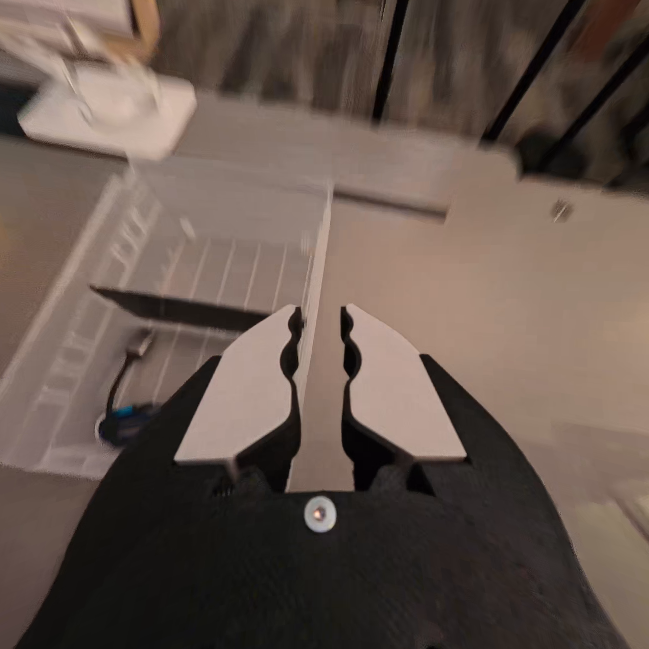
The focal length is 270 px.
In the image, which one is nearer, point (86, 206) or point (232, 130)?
point (86, 206)

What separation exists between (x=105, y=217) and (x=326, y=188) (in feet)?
0.697

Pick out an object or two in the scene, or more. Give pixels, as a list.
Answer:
- clear ribbed plastic bin (196, 281)

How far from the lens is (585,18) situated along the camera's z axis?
69.38 inches

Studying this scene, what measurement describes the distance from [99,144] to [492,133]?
2.706 ft

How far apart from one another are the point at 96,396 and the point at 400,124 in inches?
74.44

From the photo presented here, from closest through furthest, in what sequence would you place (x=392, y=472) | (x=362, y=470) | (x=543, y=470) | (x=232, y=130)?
(x=392, y=472) → (x=362, y=470) → (x=543, y=470) → (x=232, y=130)

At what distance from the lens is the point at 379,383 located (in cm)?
8.4

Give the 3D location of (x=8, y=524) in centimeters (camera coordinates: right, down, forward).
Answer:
(-28.5, 18.0, 24.5)

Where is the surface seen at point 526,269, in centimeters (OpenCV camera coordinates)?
(29.0, -7.8, 39.1)

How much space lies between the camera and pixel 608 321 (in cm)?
40.4

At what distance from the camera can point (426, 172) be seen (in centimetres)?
44.3

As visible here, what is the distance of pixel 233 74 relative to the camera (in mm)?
1623

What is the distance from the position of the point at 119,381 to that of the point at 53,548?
5.82 inches

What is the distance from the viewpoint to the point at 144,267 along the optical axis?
321 mm

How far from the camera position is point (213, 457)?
0.064 meters

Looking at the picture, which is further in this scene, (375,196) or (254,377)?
(375,196)

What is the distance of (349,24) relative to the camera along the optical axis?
1.895m
